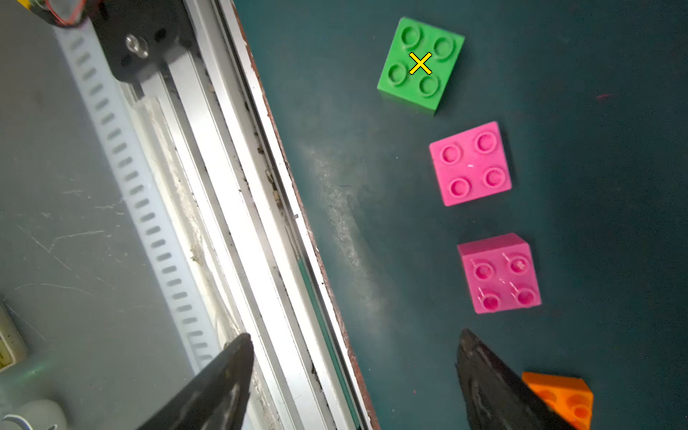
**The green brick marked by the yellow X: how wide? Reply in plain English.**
Somewhere near 3.2 cm.

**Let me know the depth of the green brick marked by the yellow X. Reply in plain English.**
Close to 11.7 cm.

